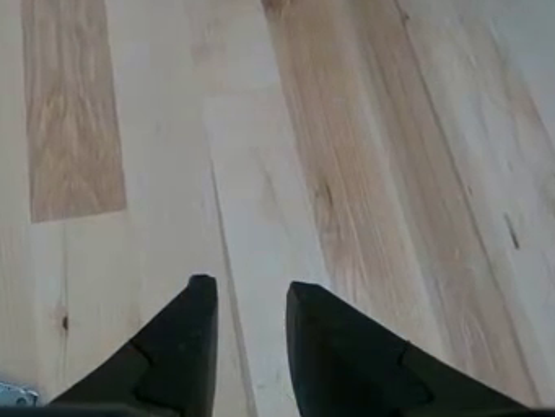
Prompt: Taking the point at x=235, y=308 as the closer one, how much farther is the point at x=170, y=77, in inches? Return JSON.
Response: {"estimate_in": 1.4}

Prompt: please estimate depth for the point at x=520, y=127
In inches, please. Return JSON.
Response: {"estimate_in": 11.7}

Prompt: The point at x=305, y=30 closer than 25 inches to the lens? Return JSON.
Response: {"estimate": true}

